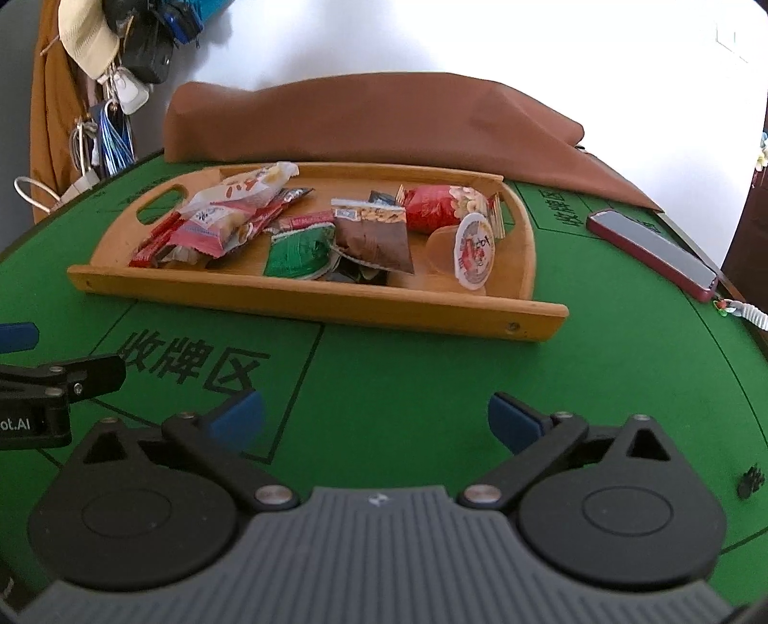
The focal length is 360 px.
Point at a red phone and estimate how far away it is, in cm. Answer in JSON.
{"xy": [658, 252], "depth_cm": 28.0}
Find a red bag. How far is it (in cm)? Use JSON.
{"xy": [432, 207], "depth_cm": 25.6}
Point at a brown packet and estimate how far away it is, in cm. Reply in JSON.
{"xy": [379, 238], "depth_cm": 22.2}
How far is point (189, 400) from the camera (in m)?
0.164
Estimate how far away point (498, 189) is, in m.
0.306
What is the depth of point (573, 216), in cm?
36.5
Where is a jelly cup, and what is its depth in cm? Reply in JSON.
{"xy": [473, 252], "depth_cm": 21.5}
